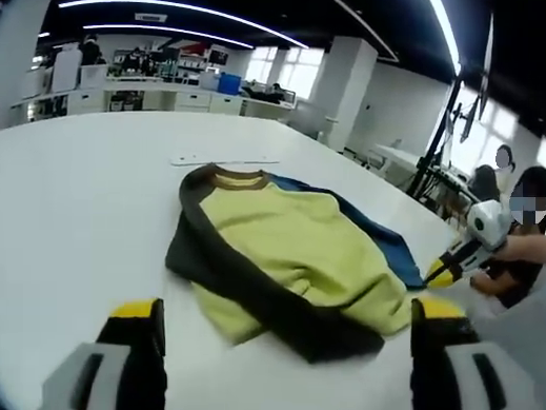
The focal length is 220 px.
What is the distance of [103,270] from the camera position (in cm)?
17.7

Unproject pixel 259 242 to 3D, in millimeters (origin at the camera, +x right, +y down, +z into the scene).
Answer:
(-17, 48, 277)

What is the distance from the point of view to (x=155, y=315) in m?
0.082

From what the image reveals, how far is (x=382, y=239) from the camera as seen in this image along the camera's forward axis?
0.372 meters

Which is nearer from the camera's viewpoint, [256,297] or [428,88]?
[256,297]

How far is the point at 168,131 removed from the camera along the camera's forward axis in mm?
608

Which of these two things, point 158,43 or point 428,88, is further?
point 158,43

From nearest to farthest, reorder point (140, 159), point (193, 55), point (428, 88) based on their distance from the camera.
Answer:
point (140, 159) → point (428, 88) → point (193, 55)

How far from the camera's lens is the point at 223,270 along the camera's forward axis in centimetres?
20.5

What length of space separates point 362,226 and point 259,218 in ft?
0.636

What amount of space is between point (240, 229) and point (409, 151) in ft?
16.159

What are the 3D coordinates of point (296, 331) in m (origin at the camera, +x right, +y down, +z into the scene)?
(0.020, 0.116, 0.180)

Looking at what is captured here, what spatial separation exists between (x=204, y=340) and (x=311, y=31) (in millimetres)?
5667

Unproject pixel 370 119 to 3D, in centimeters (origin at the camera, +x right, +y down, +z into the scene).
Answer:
(226.4, -200.9, 455.9)

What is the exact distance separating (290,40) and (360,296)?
6370mm

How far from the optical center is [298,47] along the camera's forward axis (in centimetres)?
513.3

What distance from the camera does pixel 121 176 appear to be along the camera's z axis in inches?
13.13

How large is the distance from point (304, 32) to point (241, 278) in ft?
18.988

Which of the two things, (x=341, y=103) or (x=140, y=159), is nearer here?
(x=140, y=159)

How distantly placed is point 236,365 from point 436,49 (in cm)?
463.1

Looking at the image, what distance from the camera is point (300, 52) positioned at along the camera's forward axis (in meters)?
5.109

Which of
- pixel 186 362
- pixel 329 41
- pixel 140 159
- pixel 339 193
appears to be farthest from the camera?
pixel 329 41

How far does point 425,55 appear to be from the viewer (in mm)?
2789
